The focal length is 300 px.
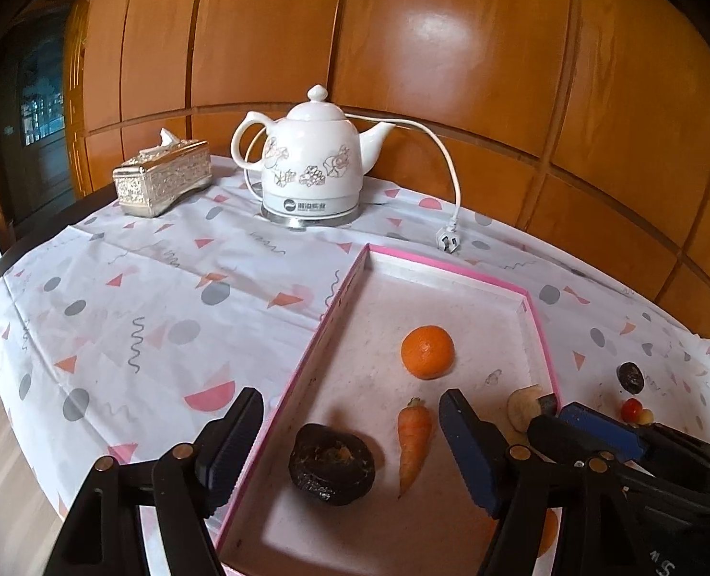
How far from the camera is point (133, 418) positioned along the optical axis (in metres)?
0.144

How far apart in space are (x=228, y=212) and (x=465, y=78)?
0.425m

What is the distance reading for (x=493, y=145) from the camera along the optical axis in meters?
0.403

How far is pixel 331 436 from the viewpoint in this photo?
0.139m

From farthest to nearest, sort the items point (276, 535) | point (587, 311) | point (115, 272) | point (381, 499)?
point (587, 311), point (115, 272), point (381, 499), point (276, 535)

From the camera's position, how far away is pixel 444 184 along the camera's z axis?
0.467 meters

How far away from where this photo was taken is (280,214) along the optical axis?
391 mm

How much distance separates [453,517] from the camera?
0.124 metres

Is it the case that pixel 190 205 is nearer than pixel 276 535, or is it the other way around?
pixel 276 535

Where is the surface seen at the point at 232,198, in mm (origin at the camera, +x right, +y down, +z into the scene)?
(-204, -154, 452)

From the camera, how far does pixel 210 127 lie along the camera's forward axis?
0.547m

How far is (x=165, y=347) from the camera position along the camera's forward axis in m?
0.201

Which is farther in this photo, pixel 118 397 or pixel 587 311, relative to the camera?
pixel 587 311

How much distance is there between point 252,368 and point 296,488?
9.5cm

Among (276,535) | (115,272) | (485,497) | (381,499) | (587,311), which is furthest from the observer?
(587,311)

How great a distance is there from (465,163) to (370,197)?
17.1 centimetres

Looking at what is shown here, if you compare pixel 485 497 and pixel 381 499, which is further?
pixel 381 499

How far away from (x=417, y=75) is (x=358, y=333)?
420 millimetres

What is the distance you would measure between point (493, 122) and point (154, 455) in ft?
1.846

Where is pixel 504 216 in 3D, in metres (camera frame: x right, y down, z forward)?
(0.260, -0.128, 0.456)

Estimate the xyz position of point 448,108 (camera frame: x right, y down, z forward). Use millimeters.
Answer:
(150, -293, 394)

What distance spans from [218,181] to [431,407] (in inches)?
21.47

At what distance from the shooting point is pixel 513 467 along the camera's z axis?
0.063 metres
